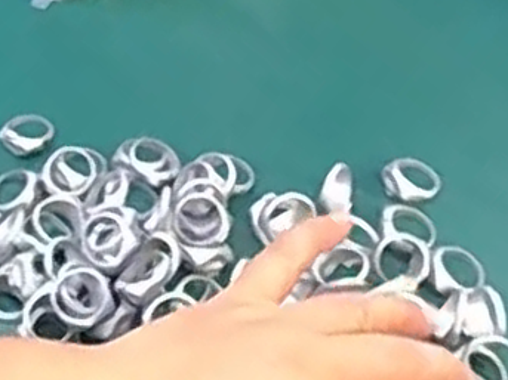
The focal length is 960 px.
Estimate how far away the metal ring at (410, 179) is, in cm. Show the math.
Edge pixels: (381, 180), (441, 180)
Real size ≈ 2.6 cm
Size in the image = 441 - 381 = 60 px
Depth = focal length · real size / size in the image = 960 · 2.6 / 60 = 41.6 cm
